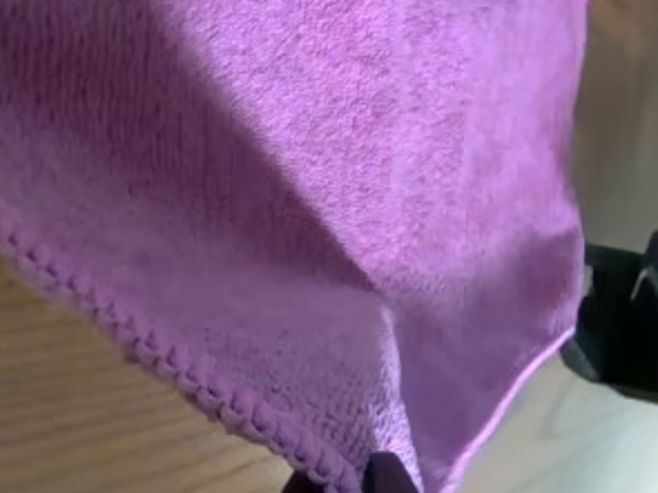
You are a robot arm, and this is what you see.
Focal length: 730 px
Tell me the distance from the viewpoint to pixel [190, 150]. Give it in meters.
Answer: 0.16
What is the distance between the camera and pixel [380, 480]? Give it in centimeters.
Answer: 8
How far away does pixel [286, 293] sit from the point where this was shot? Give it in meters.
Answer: 0.19
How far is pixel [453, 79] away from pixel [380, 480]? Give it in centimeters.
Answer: 17
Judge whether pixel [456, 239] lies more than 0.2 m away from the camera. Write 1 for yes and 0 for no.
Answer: 1
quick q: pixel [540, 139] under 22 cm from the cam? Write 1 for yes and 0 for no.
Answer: 0
